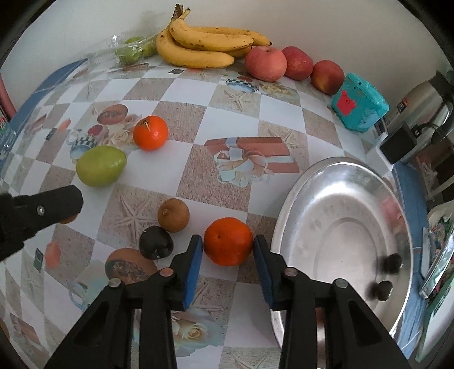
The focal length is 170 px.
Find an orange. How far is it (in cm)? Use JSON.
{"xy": [227, 240], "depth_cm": 11.4}
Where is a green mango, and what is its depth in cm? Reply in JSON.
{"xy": [100, 167], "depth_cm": 12.2}
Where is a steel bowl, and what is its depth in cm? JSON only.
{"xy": [341, 220], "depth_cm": 16.5}
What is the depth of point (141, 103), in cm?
19.4
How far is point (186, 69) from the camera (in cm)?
23.9
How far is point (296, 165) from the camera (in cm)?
18.3
